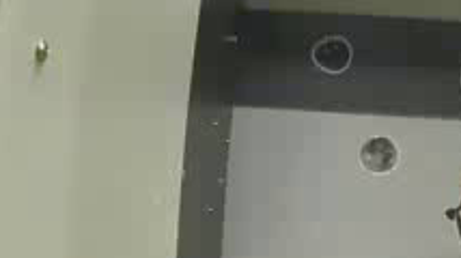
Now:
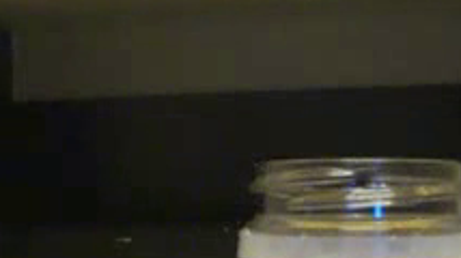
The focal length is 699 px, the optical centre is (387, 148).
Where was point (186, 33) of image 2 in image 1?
out of view
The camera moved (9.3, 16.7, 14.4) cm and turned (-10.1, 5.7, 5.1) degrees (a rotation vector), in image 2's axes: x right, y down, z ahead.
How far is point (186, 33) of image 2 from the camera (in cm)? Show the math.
In image 1: out of view, so can't triangulate
Depth by eye ≈ 54.9 cm
